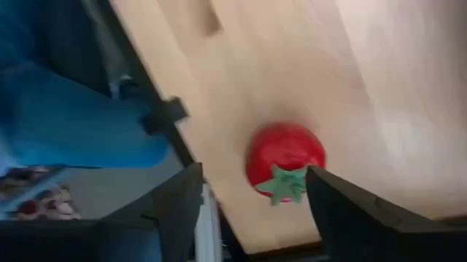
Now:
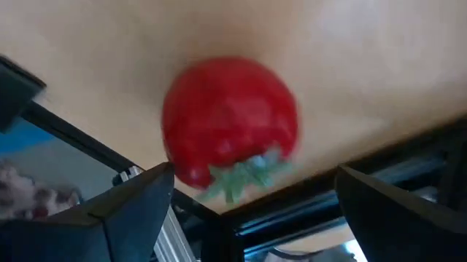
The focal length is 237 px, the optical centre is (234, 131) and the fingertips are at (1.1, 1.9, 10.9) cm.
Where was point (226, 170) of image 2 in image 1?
[280, 170]
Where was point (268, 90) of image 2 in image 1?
[311, 142]
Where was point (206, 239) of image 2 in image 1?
out of view
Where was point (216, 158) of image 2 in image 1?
[275, 165]
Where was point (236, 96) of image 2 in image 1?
[294, 138]
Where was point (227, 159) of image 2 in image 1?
[281, 166]
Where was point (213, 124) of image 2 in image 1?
[279, 147]
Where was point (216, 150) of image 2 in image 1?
[277, 160]
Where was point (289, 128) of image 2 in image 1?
[317, 163]
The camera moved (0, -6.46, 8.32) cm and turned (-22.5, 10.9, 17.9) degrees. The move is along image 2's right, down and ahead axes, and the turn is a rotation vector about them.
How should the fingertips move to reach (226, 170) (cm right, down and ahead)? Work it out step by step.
Match in image 1: (280, 170)
Lens distortion: small
With the camera's turn undone = (280, 170) rotated by (22.5, -10.9, -17.9) degrees = (230, 68)
Parallax in y = 68 - 170 = -102 px
Pixels from centre = 68 - 131 = -63 px
Depth = (focal length * move down - pixels from centre * move ahead) / parallax = (237 * (-6.46) - (-63) * 8.32) / (-102) = (-1531.02 - (-524.16)) / (-102) = -1006.86 / (-102) = 9.9 cm
Right of the camera = (x - centre x) * depth / focal length = (226 - 234) * 9.9 / 237 = -0.3 cm
Down from the camera = (y - centre y) * depth / focal length = (170 - 131) * 9.9 / 237 = 1.6 cm
From the fingertips = (right, down, depth) - fingertips = (-0.3, 1.6, 9.9) - (1.1, 1.9, 10.9) = (-1.4, -0.3, -1.0) cm
If I closed now, would that point be between the fingertips? yes
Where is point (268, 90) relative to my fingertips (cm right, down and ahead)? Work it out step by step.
Match in image 1: (311, 142)
Lens distortion: small
With the camera's turn undone = (311, 142) rotated by (22.5, -10.9, -17.9) degrees = (252, 30)
Parallax in y = 30 - 90 = -60 px
Pixels from centre = 30 - 131 = -101 px
Depth = (focal length * move down - pixels from centre * move ahead) / parallax = (237 * (-6.46) - (-101) * 8.32) / (-60) = (-1531.02 - (-840.32)) / (-60) = -690.7 / (-60) = 11.5 cm
Right of the camera = (x - centre x) * depth / focal length = (268 - 234) * 11.5 / 237 = 1.6 cm
Down from the camera = (y - centre y) * depth / focal length = (90 - 131) * 11.5 / 237 = -2.0 cm
From the fingertips = (right, down, depth) - fingertips = (1.6, -2.0, 11.5) - (1.1, 1.9, 10.9) = (0.5, -3.9, 0.6) cm
If I closed now, would that point be between the fingertips? no
